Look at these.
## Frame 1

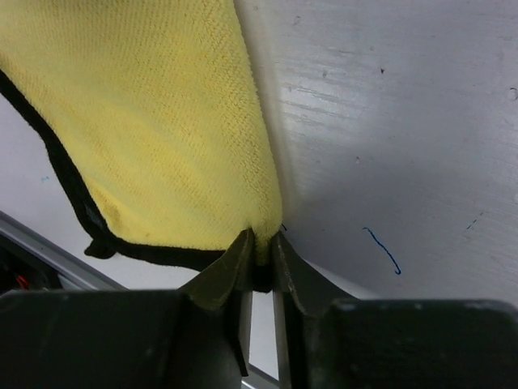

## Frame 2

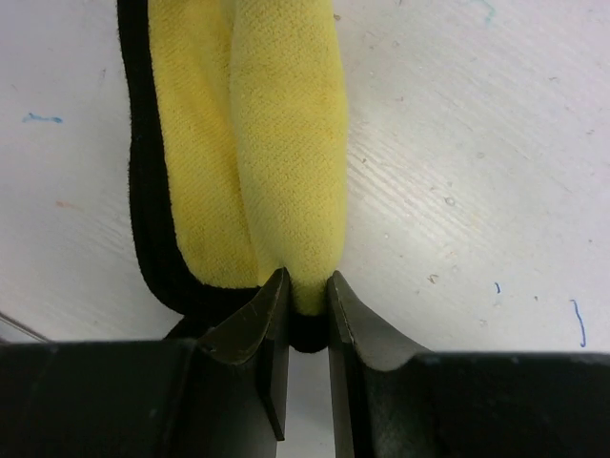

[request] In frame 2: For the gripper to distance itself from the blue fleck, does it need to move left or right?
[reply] Right
